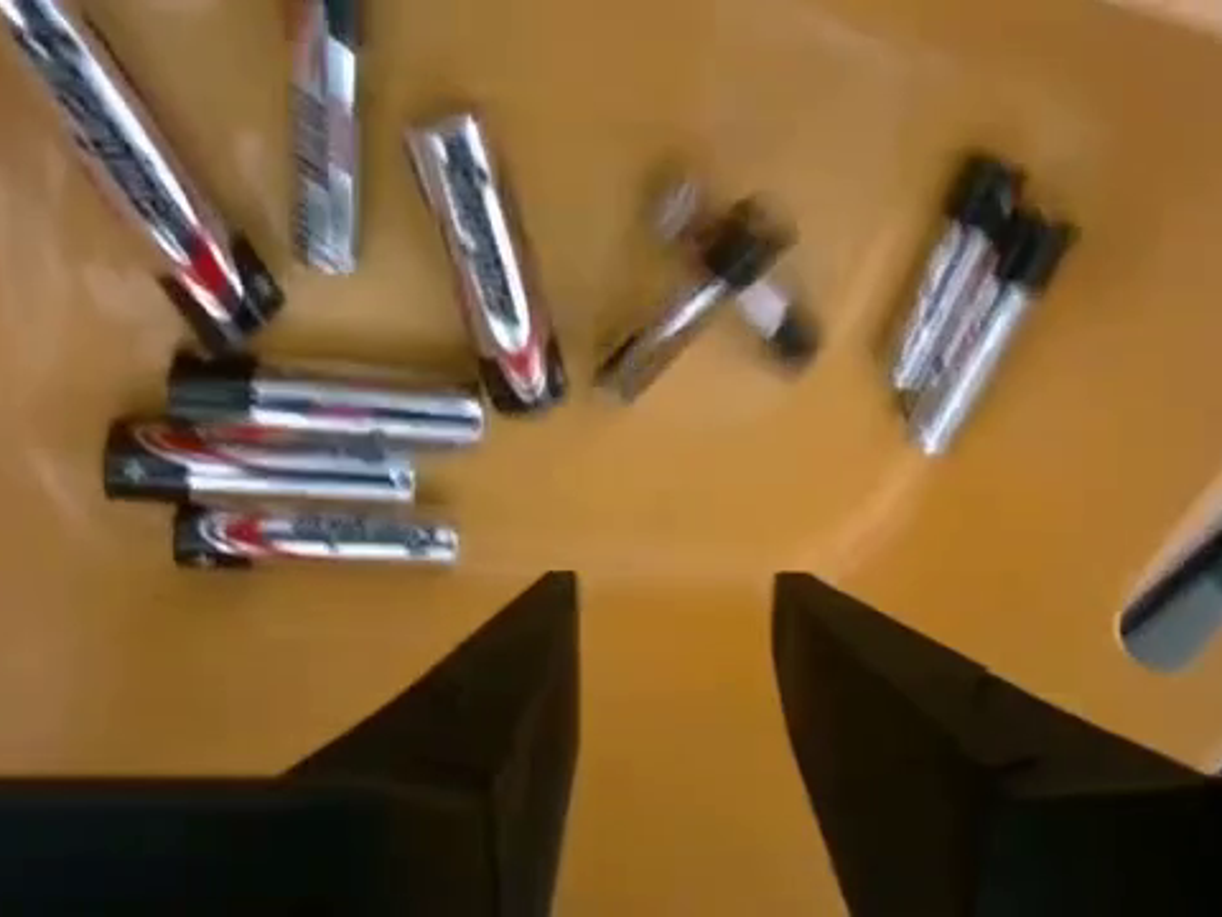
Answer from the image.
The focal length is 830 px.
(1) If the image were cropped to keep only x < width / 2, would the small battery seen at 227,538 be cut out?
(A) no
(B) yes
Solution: (A)
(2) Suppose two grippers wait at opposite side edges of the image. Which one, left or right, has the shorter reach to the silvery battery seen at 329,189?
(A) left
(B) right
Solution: (A)
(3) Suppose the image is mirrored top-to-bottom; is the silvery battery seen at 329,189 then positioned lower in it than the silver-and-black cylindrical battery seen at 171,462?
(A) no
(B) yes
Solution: (B)
